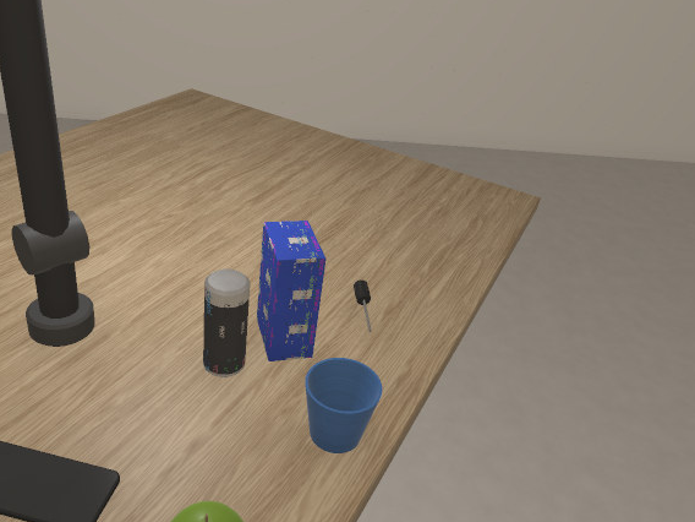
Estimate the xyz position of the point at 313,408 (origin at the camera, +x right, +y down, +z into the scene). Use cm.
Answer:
(-3.7, 15.9, 68.4)

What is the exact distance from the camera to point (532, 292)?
2.23m

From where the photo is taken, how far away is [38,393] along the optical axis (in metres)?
0.73

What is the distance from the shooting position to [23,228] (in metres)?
0.72

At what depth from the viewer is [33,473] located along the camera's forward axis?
63.1cm

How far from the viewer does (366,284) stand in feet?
3.17

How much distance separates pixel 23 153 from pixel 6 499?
0.35 m

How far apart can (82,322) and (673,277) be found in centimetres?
229.4

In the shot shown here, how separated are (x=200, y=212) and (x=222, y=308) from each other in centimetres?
44.0

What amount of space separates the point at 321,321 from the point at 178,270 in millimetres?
243

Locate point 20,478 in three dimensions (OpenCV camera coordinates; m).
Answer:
(-0.327, 0.217, 0.624)

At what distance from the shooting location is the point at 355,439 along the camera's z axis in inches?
27.87

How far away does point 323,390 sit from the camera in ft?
2.44

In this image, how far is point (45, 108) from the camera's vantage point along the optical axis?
0.66 metres

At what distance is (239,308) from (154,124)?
85.3cm

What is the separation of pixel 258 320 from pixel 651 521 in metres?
1.14

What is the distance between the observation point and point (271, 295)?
0.79m

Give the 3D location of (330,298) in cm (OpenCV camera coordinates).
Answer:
(-2.5, 5.7, 96.3)
